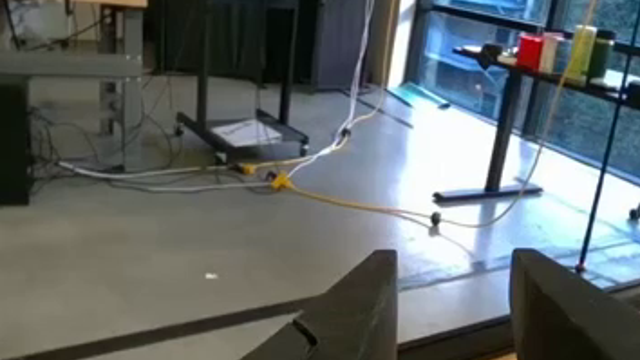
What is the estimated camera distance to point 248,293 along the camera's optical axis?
2065 mm

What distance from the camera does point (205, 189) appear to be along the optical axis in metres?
2.871

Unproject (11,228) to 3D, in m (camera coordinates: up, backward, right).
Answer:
(-0.186, -2.385, -1.166)

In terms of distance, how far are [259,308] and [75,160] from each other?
147.9 centimetres

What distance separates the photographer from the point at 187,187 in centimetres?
287.8

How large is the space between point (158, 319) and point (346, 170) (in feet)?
5.067

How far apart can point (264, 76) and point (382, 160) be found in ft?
3.960

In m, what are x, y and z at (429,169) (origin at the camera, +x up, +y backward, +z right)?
(0.064, -3.380, 0.646)

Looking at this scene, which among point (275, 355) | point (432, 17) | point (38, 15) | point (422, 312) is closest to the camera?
point (275, 355)

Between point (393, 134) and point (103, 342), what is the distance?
8.425 feet

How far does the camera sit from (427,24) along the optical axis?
470.7 cm

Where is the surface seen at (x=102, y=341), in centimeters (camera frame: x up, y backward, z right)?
(-46.5, -177.6, -62.1)

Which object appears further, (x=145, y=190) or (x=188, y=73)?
(x=188, y=73)

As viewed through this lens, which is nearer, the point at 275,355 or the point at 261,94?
the point at 275,355

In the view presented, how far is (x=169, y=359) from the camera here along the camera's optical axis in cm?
171.8

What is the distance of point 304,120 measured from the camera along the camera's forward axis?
400.6 centimetres

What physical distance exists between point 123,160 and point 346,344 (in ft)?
10.195

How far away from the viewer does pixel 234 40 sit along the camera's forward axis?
3995 millimetres

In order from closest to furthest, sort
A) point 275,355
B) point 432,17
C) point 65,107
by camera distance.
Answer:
point 275,355 < point 65,107 < point 432,17

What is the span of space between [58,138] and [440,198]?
1995mm

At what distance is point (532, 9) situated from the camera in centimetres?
387.9

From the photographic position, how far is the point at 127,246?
2.315 meters

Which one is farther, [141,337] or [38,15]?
[38,15]
